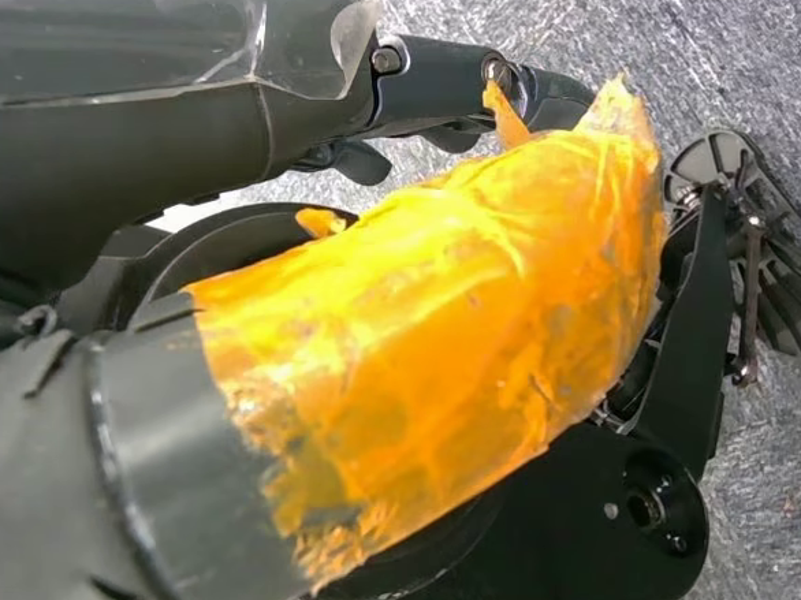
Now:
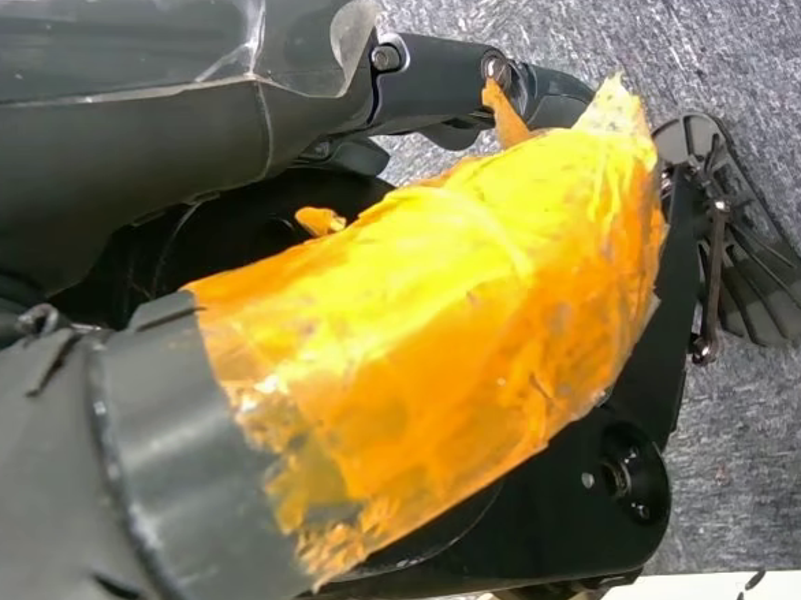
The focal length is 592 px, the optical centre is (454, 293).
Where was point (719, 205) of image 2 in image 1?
[754, 221]
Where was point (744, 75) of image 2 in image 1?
[767, 88]
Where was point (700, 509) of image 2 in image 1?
[771, 544]
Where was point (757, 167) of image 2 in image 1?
[792, 179]
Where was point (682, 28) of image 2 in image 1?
[699, 48]
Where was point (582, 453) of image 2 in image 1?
[605, 481]
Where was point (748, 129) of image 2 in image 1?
[777, 141]
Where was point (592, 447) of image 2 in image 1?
[616, 476]
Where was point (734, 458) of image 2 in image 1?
out of view
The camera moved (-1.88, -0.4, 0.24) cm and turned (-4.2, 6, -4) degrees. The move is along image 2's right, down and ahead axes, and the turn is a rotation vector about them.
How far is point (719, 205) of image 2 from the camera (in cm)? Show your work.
Match in image 1: (754, 221)
Lens distortion: small
Corrected for the turn = (754, 221) rotated by (4.2, -6, 4) degrees = (688, 199)
Shift in x = 688 - 719 = -31 px
Pixels from centre = 688 - 454 = 234 px
Depth = (focal length * move right - pixels from centre * move ahead) / shift = (592 * (-1.88) - 234 * 0.24) / (-31) = (-1112.96 - 56.16) / (-31) = -1169.12 / (-31) = 37.7 cm
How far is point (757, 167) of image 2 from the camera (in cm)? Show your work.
Match in image 1: (792, 179)
Lens distortion: small
Corrected for the turn = (792, 179) rotated by (4.2, -6, 4) degrees = (727, 162)
Shift in x = 727 - 757 = -30 px
Pixels from centre = 727 - 454 = 273 px
Depth = (focal length * move right - pixels from centre * move ahead) / shift = (592 * (-1.88) - 273 * 0.24) / (-30) = (-1112.96 - 65.52) / (-30) = -1178.48 / (-30) = 39.3 cm
